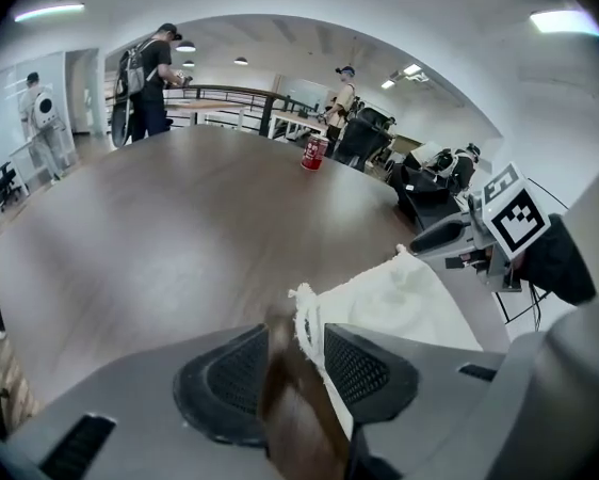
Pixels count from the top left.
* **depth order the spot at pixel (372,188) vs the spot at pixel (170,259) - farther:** The spot at pixel (372,188)
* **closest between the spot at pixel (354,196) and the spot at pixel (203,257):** The spot at pixel (203,257)
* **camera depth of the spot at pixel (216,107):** 131.0 cm
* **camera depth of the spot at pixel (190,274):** 13.5 cm
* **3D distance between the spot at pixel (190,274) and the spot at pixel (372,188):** 52.4 cm
